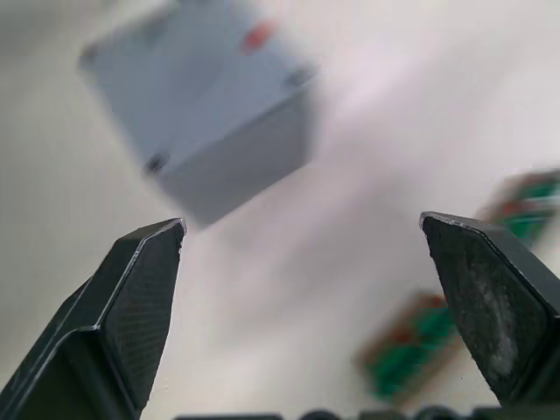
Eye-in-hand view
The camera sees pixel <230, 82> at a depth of 12.7cm.
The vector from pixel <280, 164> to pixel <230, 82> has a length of 5.0cm.
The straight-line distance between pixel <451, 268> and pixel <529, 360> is 2.9cm.
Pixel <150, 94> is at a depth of 12.7cm.
